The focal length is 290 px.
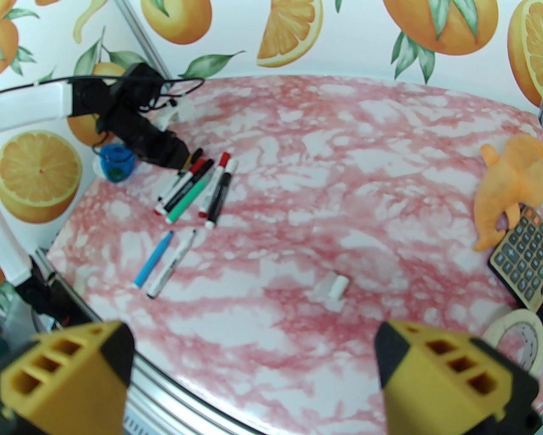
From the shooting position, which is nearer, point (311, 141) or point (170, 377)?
point (170, 377)

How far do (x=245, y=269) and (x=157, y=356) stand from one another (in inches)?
7.62

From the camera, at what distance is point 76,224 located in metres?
0.62

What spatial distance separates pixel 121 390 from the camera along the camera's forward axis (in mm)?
76

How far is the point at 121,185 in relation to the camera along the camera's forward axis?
63.5 centimetres

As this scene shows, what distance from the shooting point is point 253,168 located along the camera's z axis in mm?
517

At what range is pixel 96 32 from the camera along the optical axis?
636 mm

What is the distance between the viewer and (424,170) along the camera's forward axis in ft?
1.29

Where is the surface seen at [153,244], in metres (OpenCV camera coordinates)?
(-0.186, 0.071, 0.492)

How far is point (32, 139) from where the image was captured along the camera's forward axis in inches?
22.73

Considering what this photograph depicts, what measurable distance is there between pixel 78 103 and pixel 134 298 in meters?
0.33

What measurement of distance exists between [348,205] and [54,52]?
84.7cm

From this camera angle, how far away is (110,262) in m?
0.50

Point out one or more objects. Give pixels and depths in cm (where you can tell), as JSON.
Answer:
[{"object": "tape roll", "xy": [520, 335]}, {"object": "blue container", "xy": [113, 163], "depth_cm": 60.5}]

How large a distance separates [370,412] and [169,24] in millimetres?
1006

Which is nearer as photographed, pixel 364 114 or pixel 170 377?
pixel 170 377

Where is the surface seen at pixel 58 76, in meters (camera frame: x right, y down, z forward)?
(-0.565, -0.370, 0.588)

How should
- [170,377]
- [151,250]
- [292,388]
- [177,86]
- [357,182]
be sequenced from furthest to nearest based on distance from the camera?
1. [177,86]
2. [151,250]
3. [357,182]
4. [170,377]
5. [292,388]
